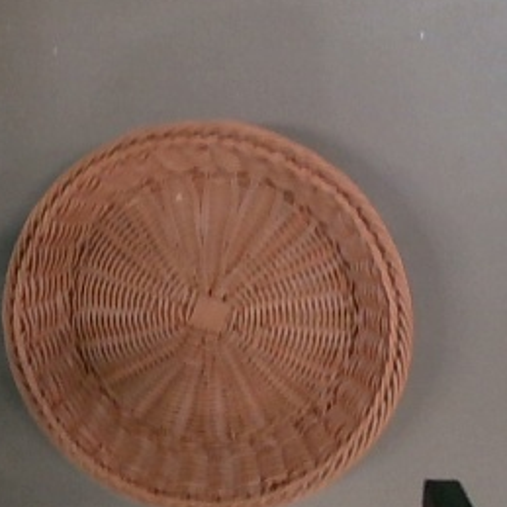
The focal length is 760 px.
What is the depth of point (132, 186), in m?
0.554
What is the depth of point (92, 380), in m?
0.594
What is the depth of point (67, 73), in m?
0.562
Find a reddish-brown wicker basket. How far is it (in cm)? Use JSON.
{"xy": [210, 314], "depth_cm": 57.4}
